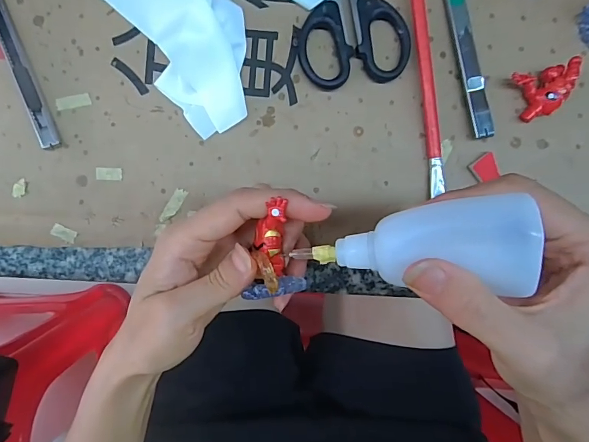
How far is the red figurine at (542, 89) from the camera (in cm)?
25.8
